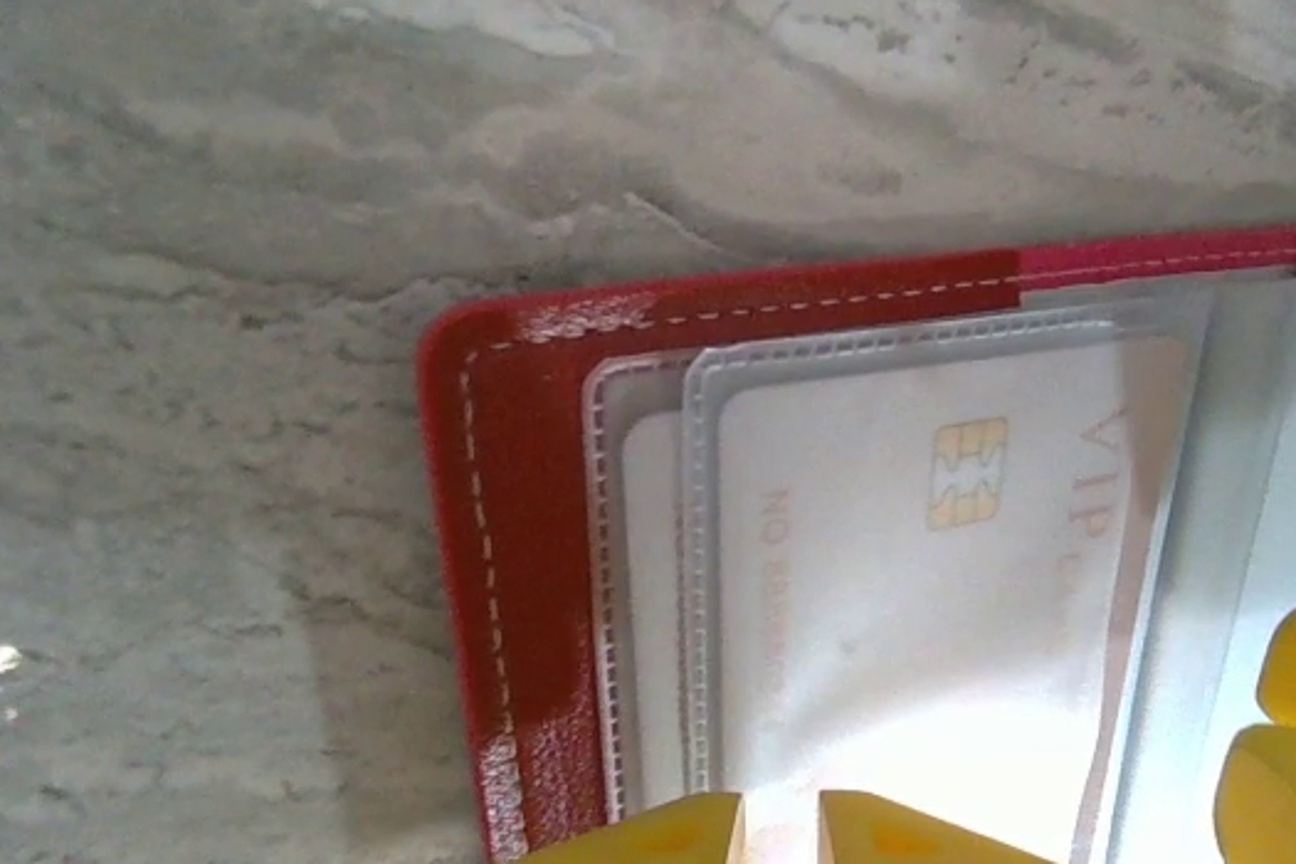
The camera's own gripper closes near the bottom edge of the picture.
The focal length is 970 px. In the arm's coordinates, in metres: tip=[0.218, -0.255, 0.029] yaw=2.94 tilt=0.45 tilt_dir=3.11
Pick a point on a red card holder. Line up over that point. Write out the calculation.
Red card holder: at (504, 361)
Where the gripper would land: (720, 755)
Offset right in the image ~ -0.019 m
Offset up in the image ~ 0.046 m
Image right, in the arm's axes = (cos(yaw), sin(yaw)) = (cos(2.94), sin(2.94)) = (-0.980, 0.200)
Image up, in the arm's axes = (-sin(yaw), cos(yaw)) = (-0.200, -0.980)
Move = offset right * image right + offset up * image up = -0.019 * (-0.980, 0.200) + 0.046 * (-0.200, -0.980) = (0.009, -0.049) m
New position = tip + move = (0.218, -0.255) + (0.009, -0.049) = (0.227, -0.304) m
Distance to move = sqrt(0.009**2 + (-0.049)**2) = 0.050 m
Already lined up (within 0.02 m)? 0.050 >= 0.02, so no
